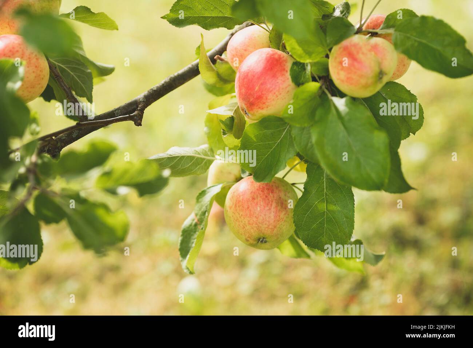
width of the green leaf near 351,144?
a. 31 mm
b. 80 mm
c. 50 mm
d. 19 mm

c

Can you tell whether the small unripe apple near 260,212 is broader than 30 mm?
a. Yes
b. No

a

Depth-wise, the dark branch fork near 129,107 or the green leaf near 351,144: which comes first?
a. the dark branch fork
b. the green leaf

b

